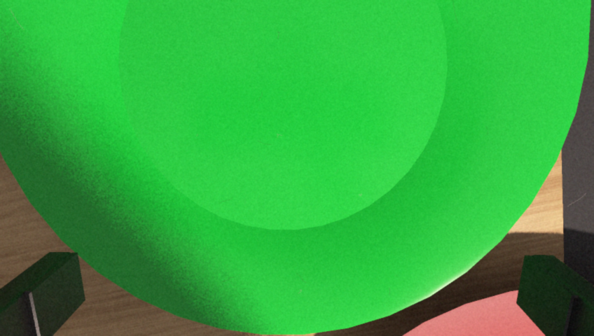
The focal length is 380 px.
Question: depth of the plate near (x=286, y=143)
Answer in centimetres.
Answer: 16.1cm.

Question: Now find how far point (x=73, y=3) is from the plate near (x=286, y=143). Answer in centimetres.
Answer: 9.4cm.

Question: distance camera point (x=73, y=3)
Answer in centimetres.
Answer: 13.9cm.

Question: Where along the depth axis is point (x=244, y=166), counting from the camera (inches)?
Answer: 6.4in.

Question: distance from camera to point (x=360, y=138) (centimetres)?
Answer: 16.1cm.

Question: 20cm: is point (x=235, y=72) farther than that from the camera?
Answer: No.

